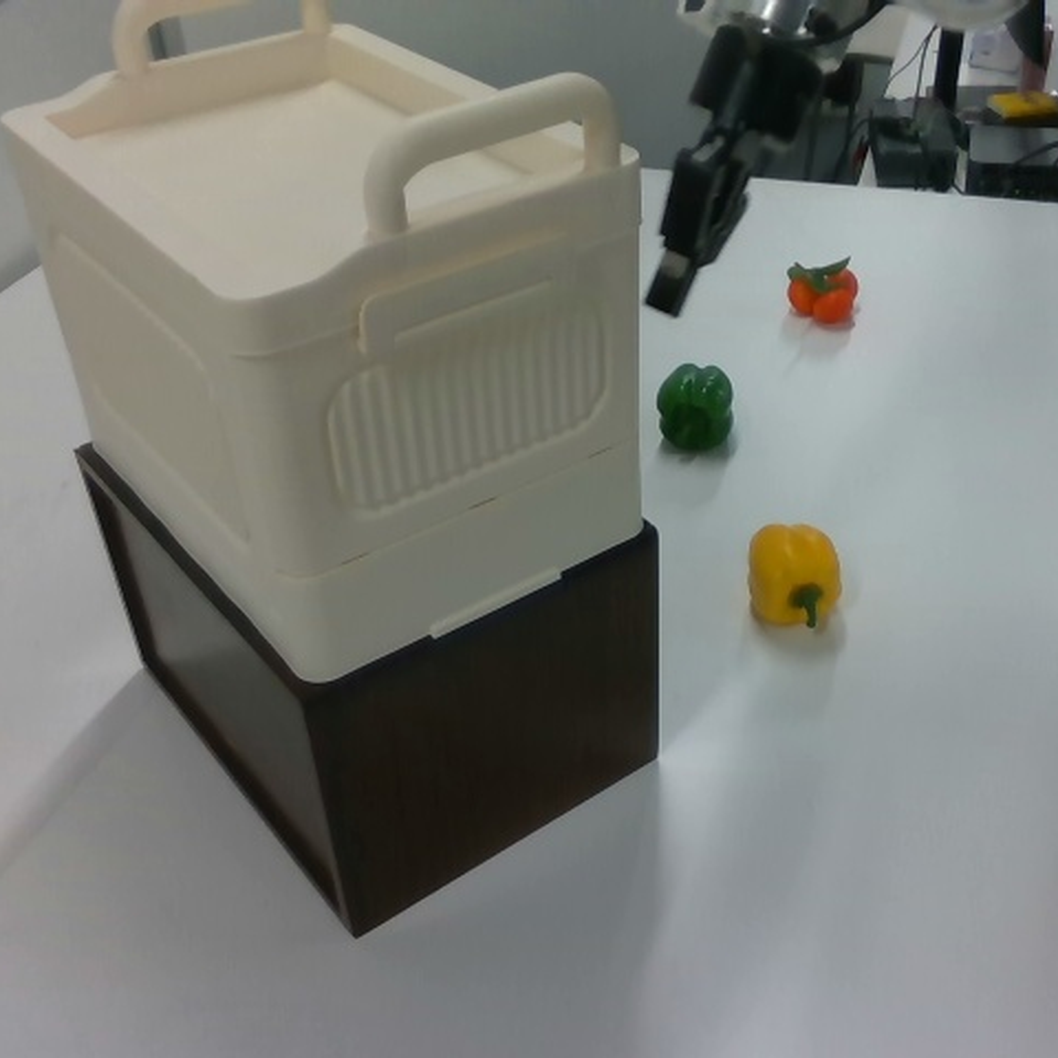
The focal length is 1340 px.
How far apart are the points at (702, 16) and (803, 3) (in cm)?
9.7
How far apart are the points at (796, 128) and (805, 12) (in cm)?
7.1
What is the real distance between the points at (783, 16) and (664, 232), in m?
0.15
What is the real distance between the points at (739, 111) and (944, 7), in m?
0.14
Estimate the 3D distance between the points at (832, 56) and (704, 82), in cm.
8.1
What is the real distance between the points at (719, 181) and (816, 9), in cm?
11.6
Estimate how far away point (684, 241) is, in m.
0.86
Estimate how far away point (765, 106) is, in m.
0.84
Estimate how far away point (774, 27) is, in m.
0.83
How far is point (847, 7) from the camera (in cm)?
83.0
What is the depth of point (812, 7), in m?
0.82
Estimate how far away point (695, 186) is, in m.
0.83
